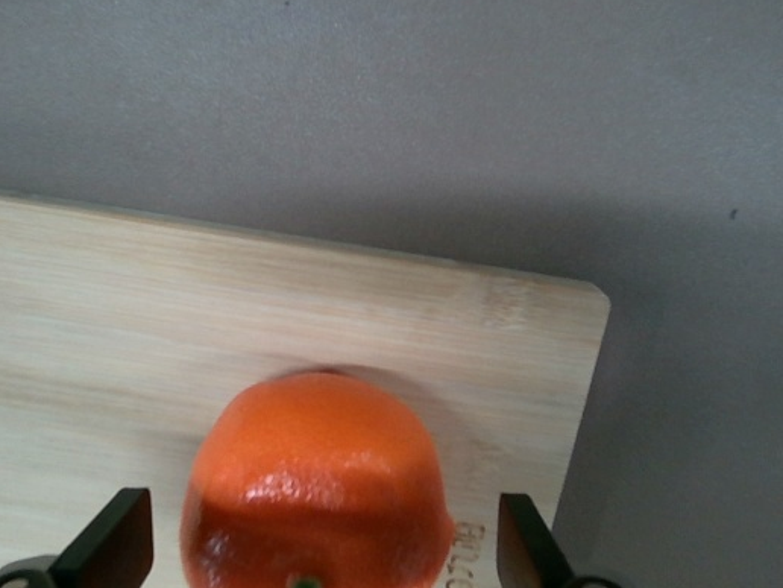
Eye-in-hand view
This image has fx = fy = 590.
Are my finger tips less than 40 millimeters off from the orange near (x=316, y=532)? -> yes
